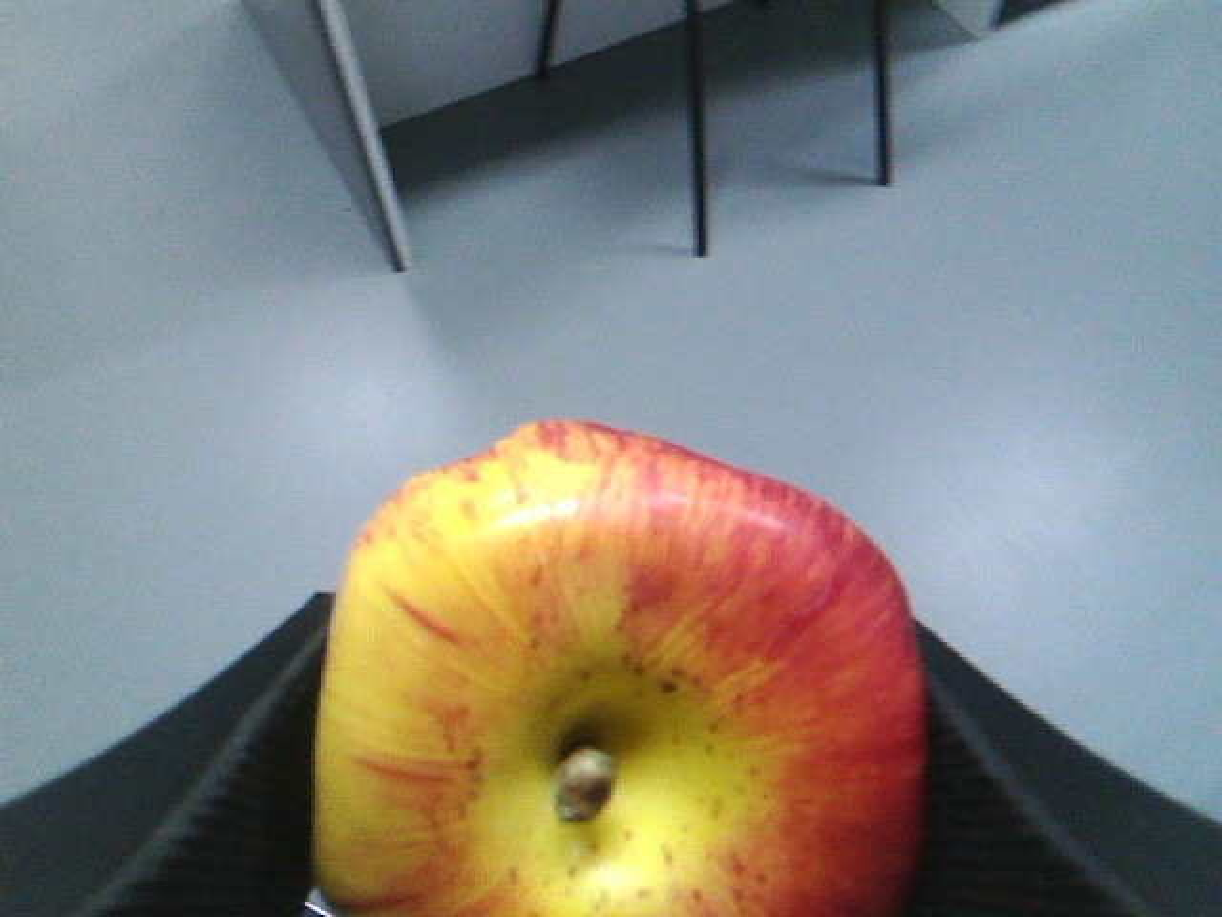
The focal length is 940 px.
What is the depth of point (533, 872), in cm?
10.1
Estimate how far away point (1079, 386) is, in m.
1.39
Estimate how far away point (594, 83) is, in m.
1.74
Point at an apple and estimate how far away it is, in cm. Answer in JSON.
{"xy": [625, 677], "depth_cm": 10.4}
